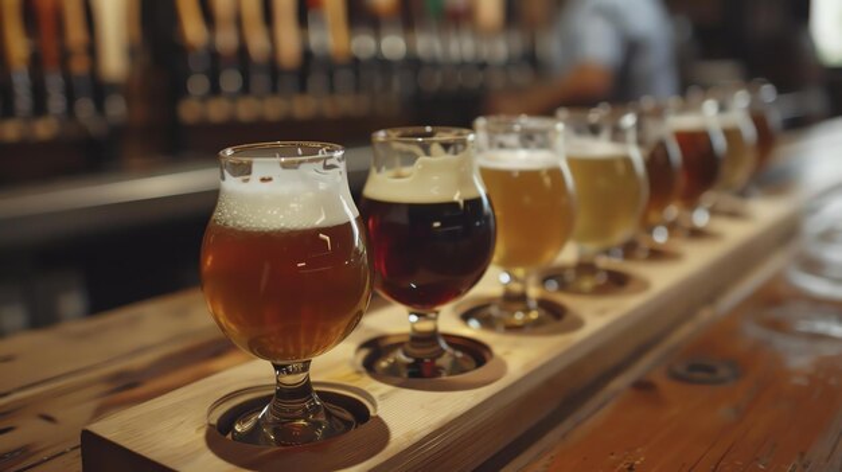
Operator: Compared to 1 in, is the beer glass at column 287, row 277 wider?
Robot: Yes
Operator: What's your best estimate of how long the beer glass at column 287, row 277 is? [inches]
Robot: 4.5 in
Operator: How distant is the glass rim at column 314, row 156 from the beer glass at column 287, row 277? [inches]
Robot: 1.9 in
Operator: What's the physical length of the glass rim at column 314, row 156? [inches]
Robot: 2.0 in
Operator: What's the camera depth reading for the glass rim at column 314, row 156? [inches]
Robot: 20.1 in
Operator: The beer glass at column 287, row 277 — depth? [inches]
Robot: 19.6 in
